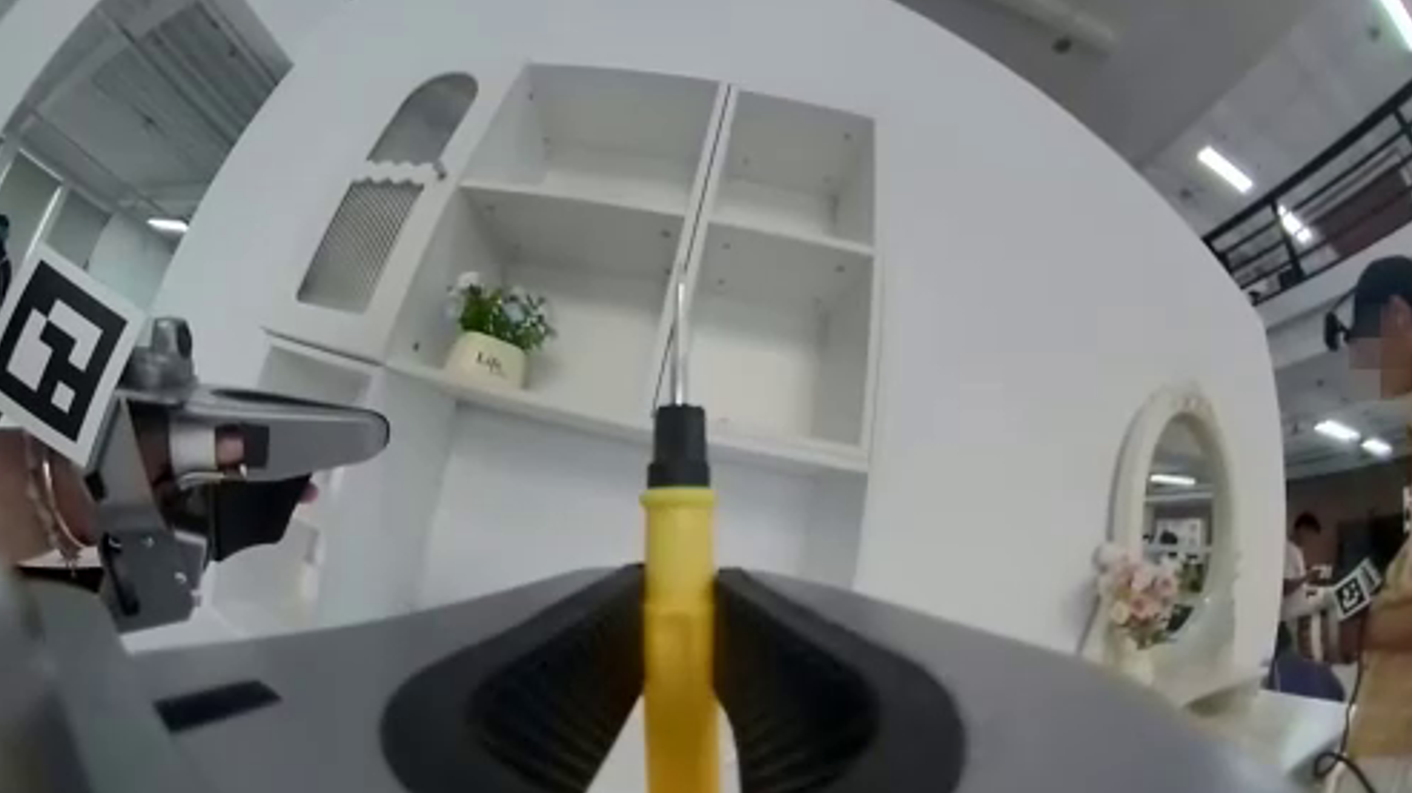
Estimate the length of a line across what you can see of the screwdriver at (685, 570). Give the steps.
Real span ≈ 1.8 cm
Endpoints: (641, 572), (713, 570)
Apparent span = √((713 - 641)² + (572 - 570)²) = 72 px
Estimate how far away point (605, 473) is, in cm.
74.9
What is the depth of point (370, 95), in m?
1.005
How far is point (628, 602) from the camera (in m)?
0.098
